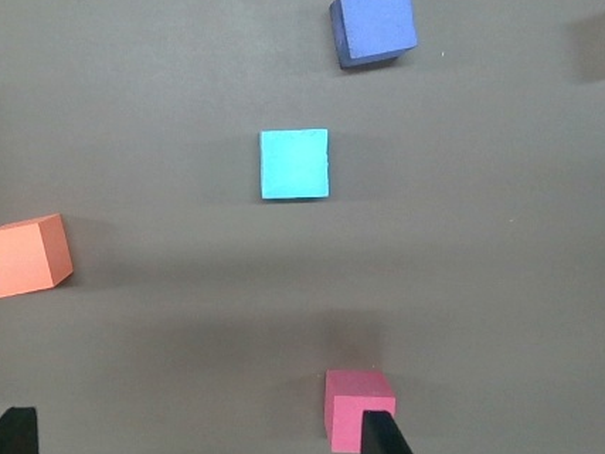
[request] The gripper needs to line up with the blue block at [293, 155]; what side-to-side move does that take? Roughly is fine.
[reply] right: 0.06 m
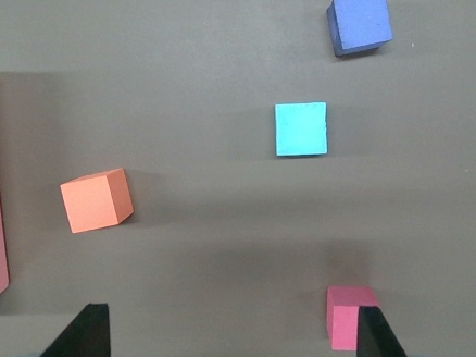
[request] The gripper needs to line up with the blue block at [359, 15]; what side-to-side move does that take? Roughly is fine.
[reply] right: 0.12 m
